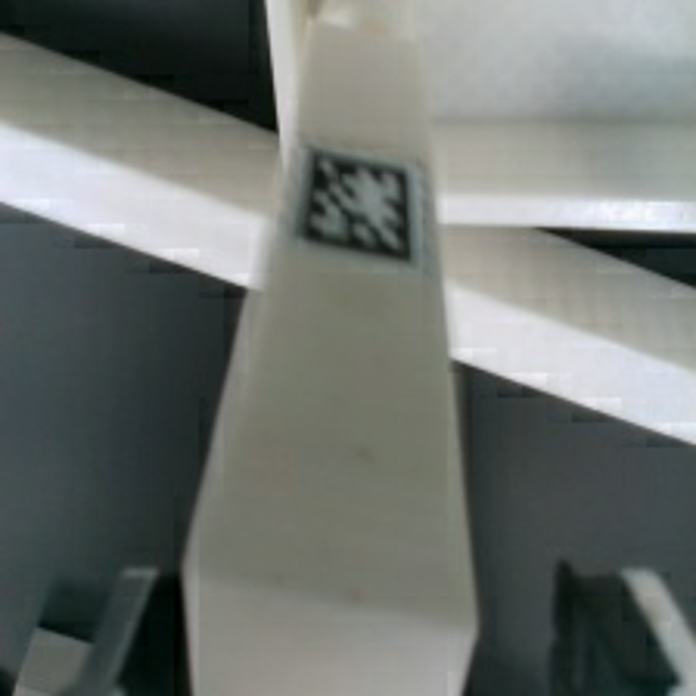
the spot at (215, 365) range from camera (cm) = 24.8
more remote of the spot at (610, 187) and the spot at (324, 265) = spot at (610, 187)
the spot at (153, 511) z-depth (cm) = 30.7
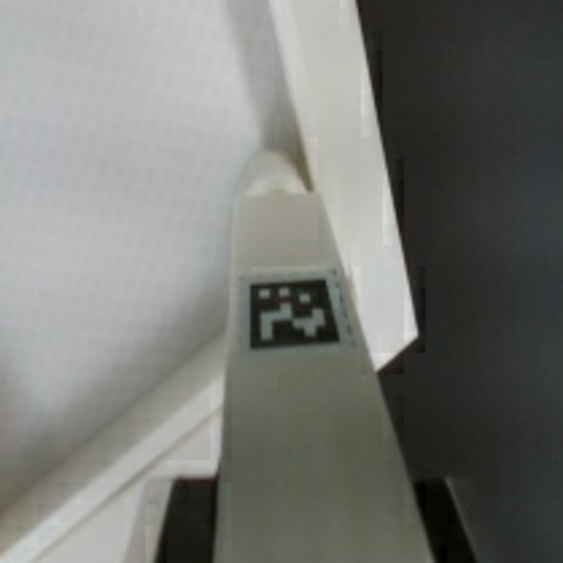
the spot at (254, 47) range from camera (cm) = 17.0
more remote of the spot at (426, 251) and the spot at (144, 127) = spot at (426, 251)
the spot at (149, 513) z-depth (cm) = 7.7
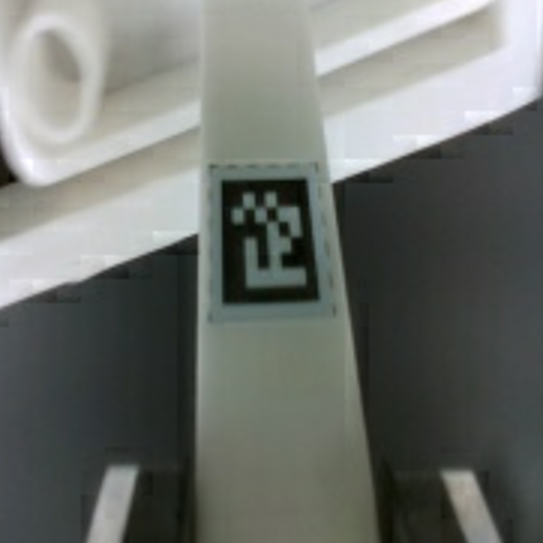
the spot at (142, 100) range from camera (cm) = 21.6
more remote of the spot at (4, 172) and the spot at (148, 298) = spot at (148, 298)
the spot at (334, 49) z-depth (cm) = 20.5
